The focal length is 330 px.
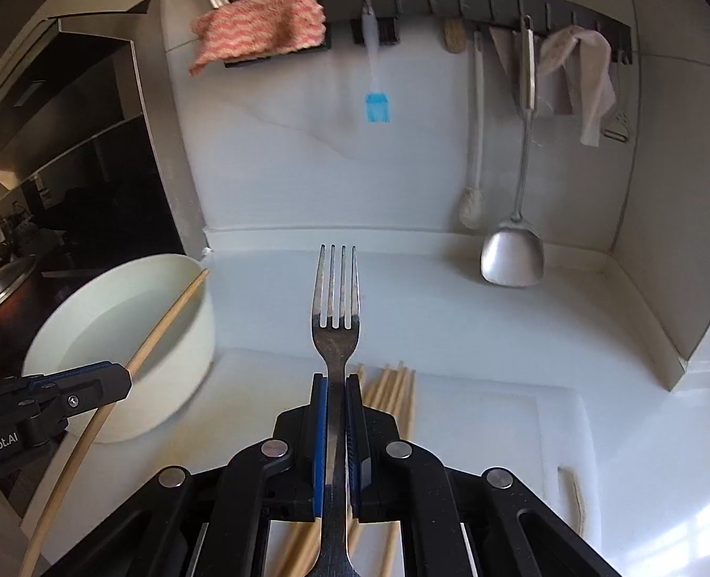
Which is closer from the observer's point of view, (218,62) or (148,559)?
(148,559)

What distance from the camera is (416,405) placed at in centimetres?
27.9

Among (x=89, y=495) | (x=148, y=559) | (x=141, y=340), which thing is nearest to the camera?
(x=148, y=559)

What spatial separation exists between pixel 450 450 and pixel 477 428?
0.034m

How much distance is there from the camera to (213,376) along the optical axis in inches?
12.52

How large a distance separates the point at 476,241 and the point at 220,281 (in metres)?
0.413

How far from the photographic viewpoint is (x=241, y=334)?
15.04 inches

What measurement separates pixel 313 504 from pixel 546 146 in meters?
0.510

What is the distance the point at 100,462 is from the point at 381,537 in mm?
291

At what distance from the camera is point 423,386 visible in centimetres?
29.8

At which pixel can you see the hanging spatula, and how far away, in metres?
(511, 261), 0.409 metres

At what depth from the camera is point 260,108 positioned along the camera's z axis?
429mm

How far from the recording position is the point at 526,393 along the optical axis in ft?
0.913

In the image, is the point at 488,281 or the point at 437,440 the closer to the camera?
the point at 437,440

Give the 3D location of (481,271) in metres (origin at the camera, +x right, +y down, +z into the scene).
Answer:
(0.180, -0.025, 0.436)

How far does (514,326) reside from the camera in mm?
369

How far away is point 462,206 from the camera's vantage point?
1.521ft

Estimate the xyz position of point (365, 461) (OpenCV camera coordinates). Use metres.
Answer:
(0.003, 0.043, 0.072)
